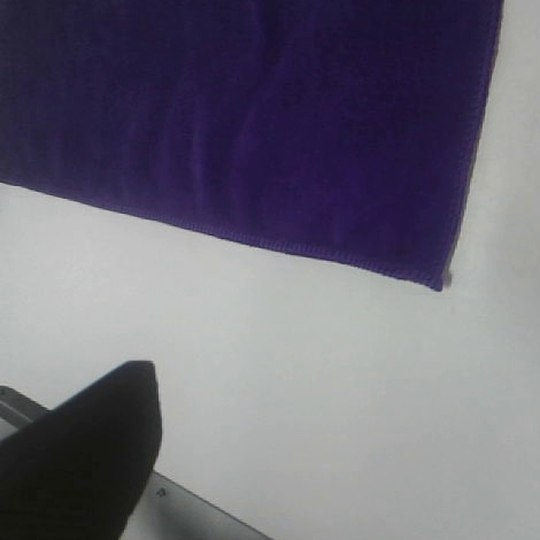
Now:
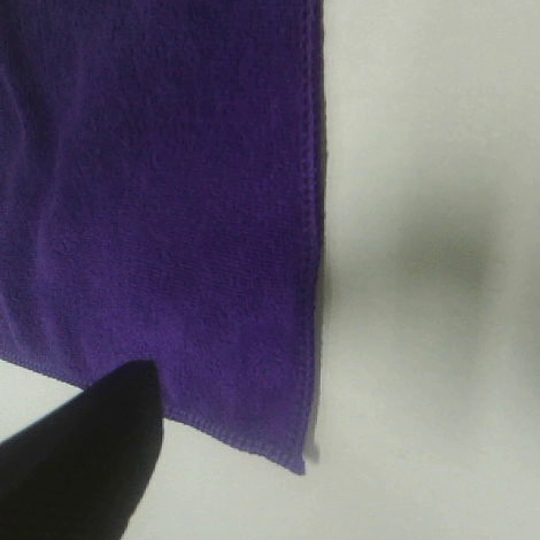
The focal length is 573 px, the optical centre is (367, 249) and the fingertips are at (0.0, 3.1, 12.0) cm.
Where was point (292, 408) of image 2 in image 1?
[438, 241]
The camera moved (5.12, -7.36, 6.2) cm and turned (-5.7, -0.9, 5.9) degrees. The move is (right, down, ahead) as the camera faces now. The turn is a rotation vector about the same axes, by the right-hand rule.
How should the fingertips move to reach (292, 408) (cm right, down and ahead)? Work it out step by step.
Same point in image 1: (438, 241)
Lens distortion: small
Without the rotation = (438, 241) rotated by (5.7, 0.9, -5.9) degrees = (444, 176)
Disparity in y = 176 - 408 = -232 px
Pixels from centre = 176 - 249 = -73 px
Depth = (focal length * move down - pixels from centre * move ahead) / disparity = (573 * (-7.36) - (-73) * 6.2) / (-232) = (-4217.28 - (-452.6)) / (-232) = -3764.68 / (-232) = 16.2 cm
Right of the camera = (x - centre x) * depth / focal length = (292 - 367) * 16.2 / 573 = -2.1 cm
Down from the camera = (y - centre y) * depth / focal length = (408 - 249) * 16.2 / 573 = 4.5 cm
Offset = (right, down, depth) - fingertips = (-2.1, 4.5, 16.2) - (0.0, 3.1, 12.0) = (-2.1, 1.4, 4.2) cm
Would the fingertips close on that exact spot? no
